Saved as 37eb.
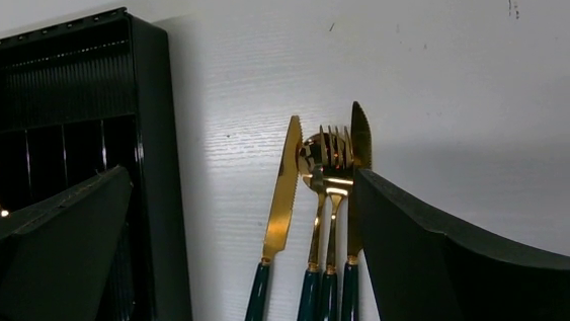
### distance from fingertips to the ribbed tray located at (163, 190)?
About 17.6 centimetres

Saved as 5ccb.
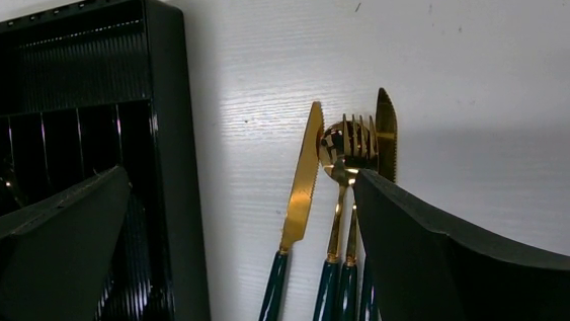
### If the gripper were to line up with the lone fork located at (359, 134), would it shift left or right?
Right

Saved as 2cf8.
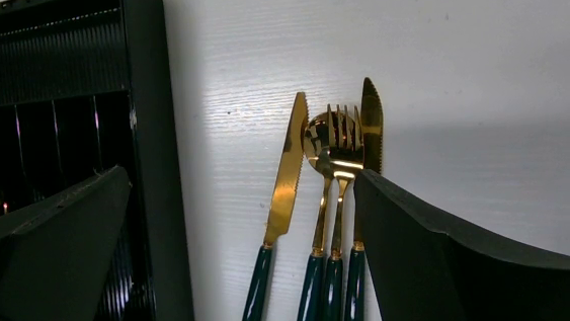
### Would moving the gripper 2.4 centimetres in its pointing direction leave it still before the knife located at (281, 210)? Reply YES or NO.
YES

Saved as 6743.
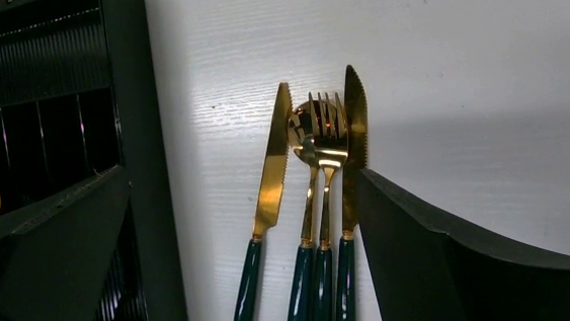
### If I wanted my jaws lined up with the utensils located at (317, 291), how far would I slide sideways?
Right by 4.9 centimetres

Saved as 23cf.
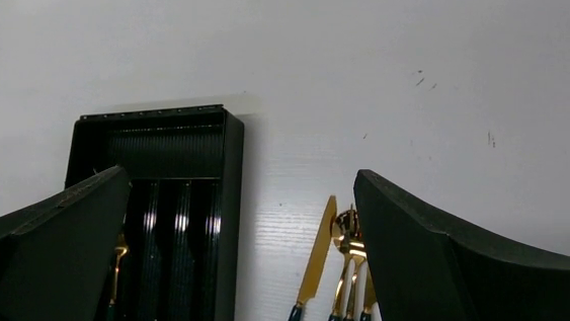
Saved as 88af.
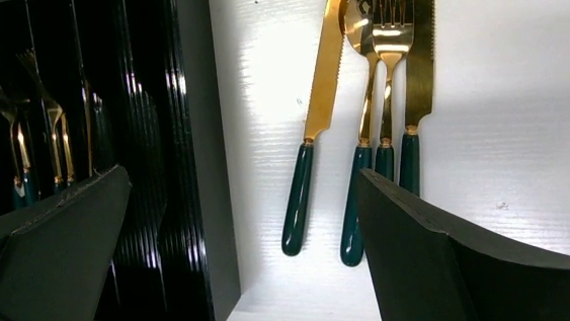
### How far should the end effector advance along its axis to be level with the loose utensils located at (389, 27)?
About 11.9 centimetres

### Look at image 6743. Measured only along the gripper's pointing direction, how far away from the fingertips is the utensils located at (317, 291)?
About 0.7 centimetres

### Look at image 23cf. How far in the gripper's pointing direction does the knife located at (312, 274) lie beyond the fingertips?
About 6.2 centimetres

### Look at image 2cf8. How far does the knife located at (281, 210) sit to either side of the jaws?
Right by 2.5 centimetres

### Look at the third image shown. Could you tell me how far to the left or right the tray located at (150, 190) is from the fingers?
Left by 6.8 centimetres

